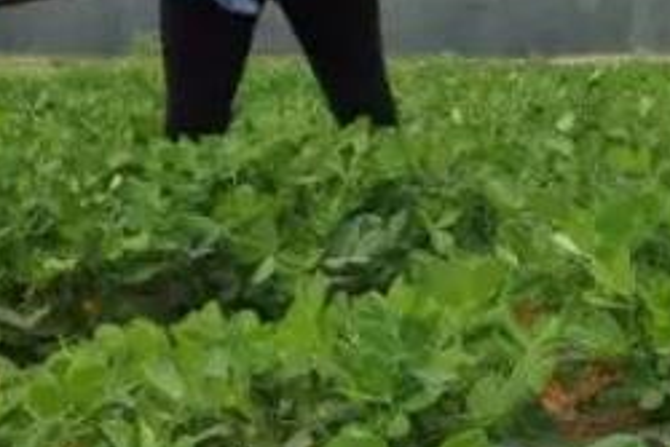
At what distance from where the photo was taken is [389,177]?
12.8 feet

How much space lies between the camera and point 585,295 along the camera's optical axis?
2.66 metres

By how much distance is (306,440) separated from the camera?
6.83 feet

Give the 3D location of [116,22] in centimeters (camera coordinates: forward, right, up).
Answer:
(3942, -408, 376)

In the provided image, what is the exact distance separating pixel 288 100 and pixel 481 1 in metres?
31.5

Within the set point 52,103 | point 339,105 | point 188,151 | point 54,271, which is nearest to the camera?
point 54,271

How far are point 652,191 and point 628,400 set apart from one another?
0.76 meters

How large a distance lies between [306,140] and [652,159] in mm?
844

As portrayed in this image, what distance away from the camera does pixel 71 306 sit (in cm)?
354

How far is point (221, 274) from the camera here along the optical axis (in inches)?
139

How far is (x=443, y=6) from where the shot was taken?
40831mm

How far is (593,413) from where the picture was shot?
2.76 meters

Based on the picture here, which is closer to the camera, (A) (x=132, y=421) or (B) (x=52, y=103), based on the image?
(A) (x=132, y=421)

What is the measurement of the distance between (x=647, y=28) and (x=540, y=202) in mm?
39121

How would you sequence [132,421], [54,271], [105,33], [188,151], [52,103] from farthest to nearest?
1. [105,33]
2. [52,103]
3. [188,151]
4. [54,271]
5. [132,421]

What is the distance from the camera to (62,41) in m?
39.3

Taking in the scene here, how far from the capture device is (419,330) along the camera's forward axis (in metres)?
2.22

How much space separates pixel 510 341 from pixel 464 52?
1487 inches

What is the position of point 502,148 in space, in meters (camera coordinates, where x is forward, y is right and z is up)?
(4.76, 0.39, 0.17)

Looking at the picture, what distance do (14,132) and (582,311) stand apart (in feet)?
9.59

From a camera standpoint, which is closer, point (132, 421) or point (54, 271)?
point (132, 421)

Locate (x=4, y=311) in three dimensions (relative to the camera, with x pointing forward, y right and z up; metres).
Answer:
(3.21, -0.51, -0.14)
